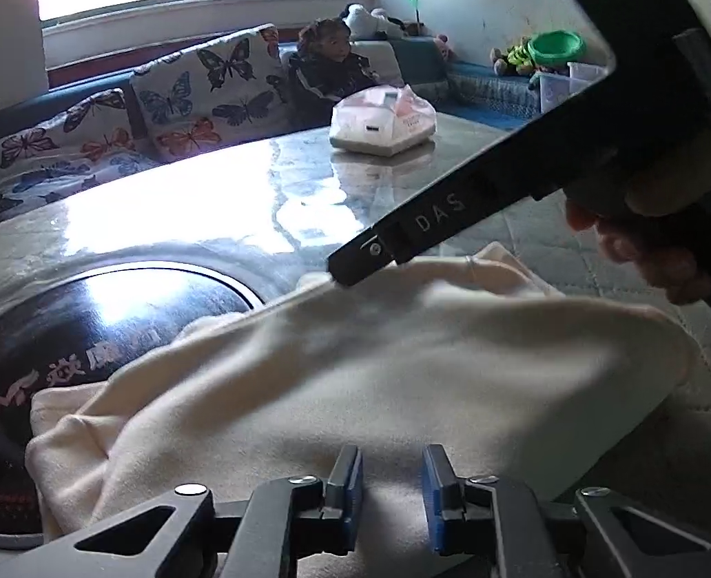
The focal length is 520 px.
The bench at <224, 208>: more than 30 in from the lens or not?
No.

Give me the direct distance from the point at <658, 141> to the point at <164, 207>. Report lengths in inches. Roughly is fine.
17

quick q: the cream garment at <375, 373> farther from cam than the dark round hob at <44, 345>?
No.

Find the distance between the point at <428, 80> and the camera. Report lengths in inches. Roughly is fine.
97

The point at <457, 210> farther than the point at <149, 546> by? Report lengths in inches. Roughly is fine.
4

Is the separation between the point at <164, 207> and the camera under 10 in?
No.

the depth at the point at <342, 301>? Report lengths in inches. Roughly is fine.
9

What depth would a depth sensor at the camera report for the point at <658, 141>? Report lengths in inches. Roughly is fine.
5

